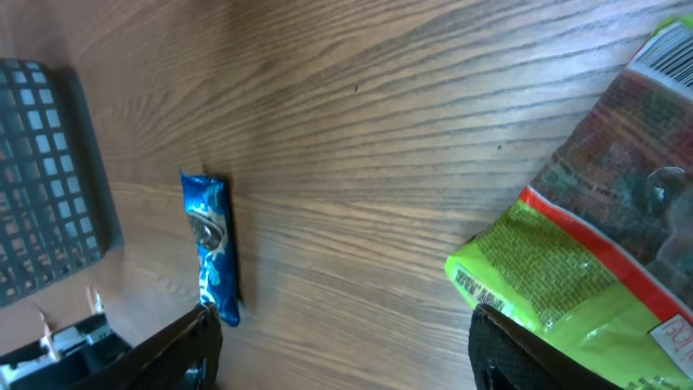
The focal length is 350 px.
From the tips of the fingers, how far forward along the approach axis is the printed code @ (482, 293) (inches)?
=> 3.4 inches ahead.
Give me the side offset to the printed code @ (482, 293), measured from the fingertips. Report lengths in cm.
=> Just about 7.9 centimetres to the right.
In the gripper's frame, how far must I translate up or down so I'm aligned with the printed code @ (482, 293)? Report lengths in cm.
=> It's 6.4 centimetres down.
